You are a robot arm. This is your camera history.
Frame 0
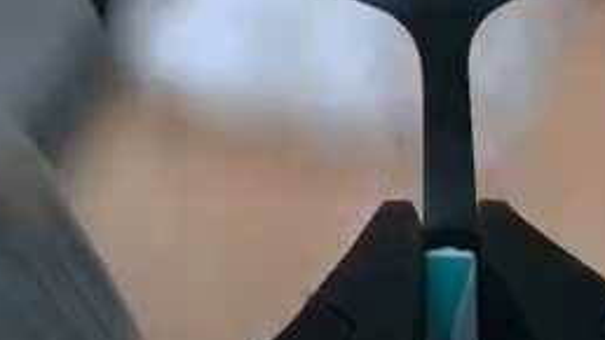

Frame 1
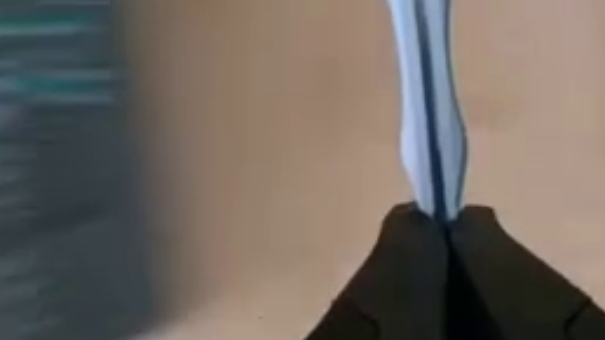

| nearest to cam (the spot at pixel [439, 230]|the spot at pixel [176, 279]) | The spot at pixel [439, 230] |
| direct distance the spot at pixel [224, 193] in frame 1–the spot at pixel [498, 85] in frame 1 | 0.13 m |
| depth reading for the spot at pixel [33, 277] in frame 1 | 0.32 m |
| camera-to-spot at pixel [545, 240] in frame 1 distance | 0.24 m |
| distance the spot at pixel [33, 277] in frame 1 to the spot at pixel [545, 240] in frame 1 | 0.20 m |
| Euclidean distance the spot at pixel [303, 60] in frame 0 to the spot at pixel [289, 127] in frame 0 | 0.04 m |
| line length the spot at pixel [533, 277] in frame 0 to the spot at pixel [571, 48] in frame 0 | 0.39 m |
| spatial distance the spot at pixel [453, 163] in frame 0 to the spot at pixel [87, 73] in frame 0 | 0.38 m |
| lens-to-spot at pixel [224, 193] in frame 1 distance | 0.32 m |
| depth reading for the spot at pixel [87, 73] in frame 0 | 0.45 m |
